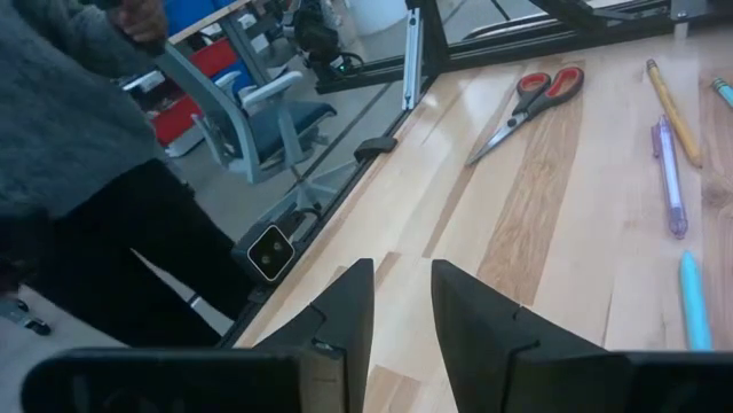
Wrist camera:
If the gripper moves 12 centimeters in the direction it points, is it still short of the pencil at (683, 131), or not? yes
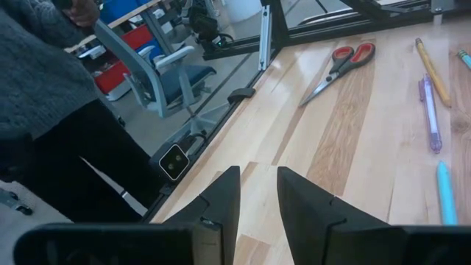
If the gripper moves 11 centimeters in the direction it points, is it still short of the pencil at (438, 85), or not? yes
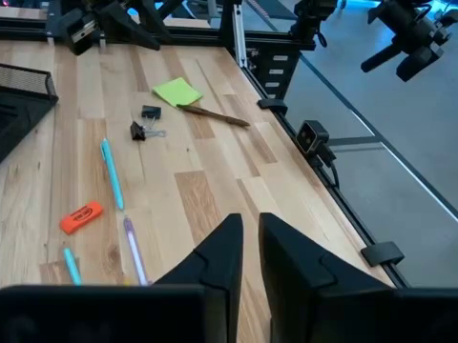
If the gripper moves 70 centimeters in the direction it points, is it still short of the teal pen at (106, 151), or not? no
